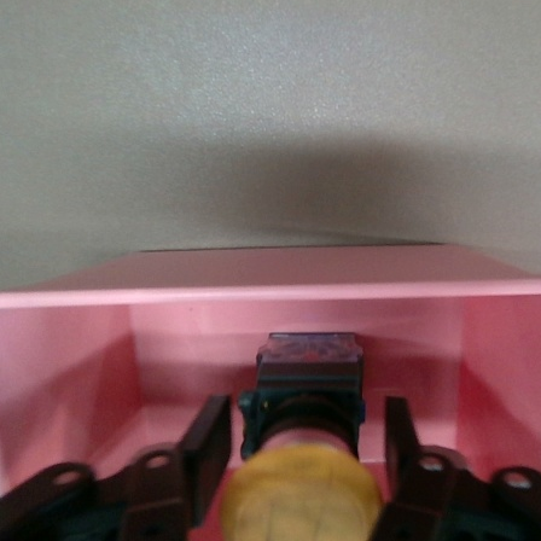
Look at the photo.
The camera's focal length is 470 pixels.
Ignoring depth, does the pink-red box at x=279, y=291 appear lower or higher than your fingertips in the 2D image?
higher

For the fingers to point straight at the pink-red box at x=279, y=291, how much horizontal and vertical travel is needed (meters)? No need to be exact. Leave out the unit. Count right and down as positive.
[+0.00, -0.06]

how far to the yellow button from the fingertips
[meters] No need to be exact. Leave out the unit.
0.06

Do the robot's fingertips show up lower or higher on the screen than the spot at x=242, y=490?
higher

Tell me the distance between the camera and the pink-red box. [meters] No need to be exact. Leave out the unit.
0.11

